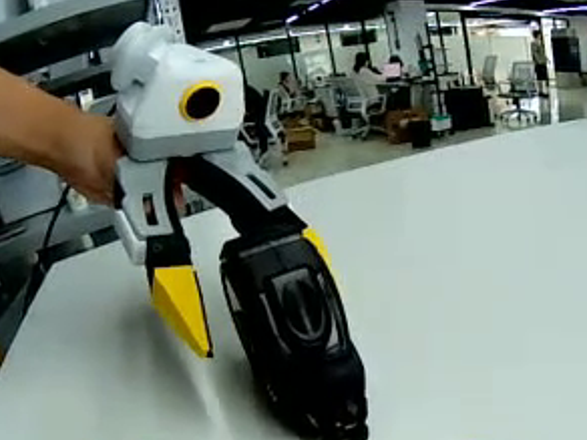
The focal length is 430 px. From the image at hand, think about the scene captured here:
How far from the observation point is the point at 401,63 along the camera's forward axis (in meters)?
5.27

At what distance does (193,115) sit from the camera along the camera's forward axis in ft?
0.82

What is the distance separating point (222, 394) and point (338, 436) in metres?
0.08

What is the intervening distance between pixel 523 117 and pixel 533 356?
16.232ft

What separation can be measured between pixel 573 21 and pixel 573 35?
0.23 metres

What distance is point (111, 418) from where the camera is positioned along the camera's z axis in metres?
0.21

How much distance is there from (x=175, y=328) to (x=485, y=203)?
13.59 inches

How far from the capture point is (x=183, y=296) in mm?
219

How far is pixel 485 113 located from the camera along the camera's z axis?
4374 millimetres

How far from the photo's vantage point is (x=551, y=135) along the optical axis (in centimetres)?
71.1

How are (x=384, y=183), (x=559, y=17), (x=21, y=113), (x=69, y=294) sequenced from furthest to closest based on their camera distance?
(x=559, y=17) > (x=384, y=183) > (x=69, y=294) > (x=21, y=113)

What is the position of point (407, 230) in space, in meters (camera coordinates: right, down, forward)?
(0.108, 0.009, 0.395)

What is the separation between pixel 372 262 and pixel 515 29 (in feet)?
20.74

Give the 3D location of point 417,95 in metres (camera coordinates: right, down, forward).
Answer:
(1.506, -1.554, 4.938)

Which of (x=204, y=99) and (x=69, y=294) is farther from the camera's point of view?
(x=69, y=294)

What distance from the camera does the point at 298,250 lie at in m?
0.19

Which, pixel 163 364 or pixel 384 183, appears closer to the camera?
pixel 163 364

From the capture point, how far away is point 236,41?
18.237 feet

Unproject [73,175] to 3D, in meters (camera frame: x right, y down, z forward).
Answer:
(-0.162, -0.035, 0.283)

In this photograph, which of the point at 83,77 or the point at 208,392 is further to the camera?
the point at 83,77

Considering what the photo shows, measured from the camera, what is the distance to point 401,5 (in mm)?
5190

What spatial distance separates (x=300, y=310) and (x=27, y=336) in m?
0.31

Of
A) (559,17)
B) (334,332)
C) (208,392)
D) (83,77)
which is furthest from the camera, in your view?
(559,17)
